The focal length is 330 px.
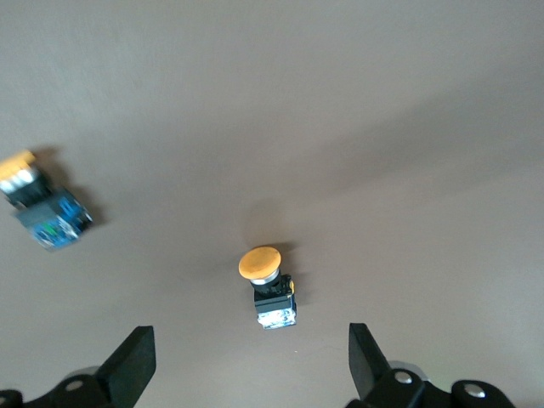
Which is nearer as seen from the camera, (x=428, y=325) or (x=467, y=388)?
(x=467, y=388)

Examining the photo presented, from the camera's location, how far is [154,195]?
285mm

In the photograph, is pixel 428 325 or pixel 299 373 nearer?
pixel 428 325

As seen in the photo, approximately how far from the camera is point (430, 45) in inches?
8.88

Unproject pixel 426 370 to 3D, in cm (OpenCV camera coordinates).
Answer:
(17.7, 19.0, 38.1)

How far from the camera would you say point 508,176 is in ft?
0.879

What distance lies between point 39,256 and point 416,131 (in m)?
0.362

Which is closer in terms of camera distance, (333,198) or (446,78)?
(446,78)

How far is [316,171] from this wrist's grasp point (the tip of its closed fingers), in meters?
0.148

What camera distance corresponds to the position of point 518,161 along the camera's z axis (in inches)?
10.31

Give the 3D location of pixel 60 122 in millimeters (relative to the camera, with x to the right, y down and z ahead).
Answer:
(-169, -67, 258)

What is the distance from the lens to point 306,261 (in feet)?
1.029

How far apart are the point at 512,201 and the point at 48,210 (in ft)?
1.265

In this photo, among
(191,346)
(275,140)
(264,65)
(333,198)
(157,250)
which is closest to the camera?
(264,65)

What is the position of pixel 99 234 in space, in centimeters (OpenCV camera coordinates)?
(-16.4, 2.5, 30.5)

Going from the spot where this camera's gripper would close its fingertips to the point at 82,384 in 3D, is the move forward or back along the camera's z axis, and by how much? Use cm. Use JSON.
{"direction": "back", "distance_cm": 6.1}

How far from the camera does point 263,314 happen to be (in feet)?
0.996

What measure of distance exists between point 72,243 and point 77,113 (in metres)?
0.128

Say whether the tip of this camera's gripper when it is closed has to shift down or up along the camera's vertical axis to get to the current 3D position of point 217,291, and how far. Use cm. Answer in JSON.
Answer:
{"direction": "down", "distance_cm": 2.2}

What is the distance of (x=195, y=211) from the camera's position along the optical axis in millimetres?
291

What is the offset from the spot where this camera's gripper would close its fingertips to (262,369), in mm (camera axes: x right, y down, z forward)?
(-4, 129, 223)

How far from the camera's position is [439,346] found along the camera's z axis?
0.362 m

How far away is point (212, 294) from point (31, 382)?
11.07 inches

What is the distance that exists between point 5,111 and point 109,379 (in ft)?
0.813

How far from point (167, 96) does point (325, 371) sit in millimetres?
342

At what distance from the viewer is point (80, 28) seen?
226 millimetres

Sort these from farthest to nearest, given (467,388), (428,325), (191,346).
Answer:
(191,346) > (428,325) > (467,388)
